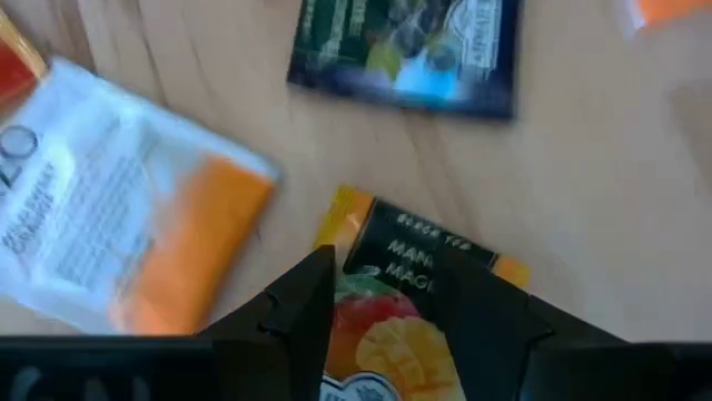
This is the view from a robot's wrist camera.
front-most of the spot at (33, 368), the spot at (640, 216): spot at (33, 368)
the white-orange sachet near (122, 245) camera range (inches): 4.1
estimated depth of the mango sachet near (356, 240) (inches): 4.3
